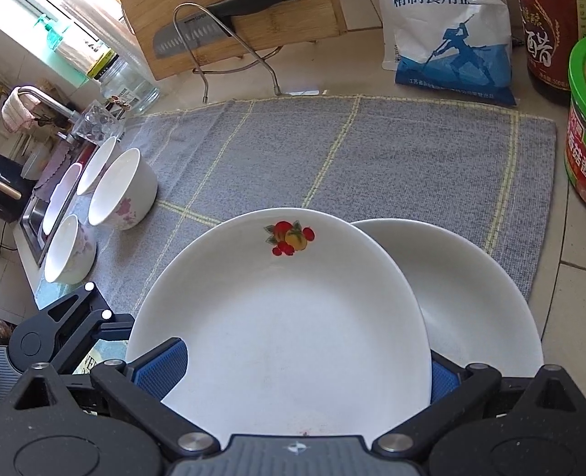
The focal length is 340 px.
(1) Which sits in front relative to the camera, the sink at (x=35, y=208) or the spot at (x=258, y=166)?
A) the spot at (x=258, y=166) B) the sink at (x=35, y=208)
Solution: A
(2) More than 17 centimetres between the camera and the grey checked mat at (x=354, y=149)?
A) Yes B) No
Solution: A
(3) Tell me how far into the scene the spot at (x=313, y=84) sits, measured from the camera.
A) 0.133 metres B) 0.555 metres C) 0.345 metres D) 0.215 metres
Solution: C
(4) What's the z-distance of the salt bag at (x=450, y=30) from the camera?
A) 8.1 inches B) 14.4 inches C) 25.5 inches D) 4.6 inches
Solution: A
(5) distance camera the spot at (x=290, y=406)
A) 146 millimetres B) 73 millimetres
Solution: A
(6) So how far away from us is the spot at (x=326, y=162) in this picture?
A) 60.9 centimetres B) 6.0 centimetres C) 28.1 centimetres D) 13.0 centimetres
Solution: C
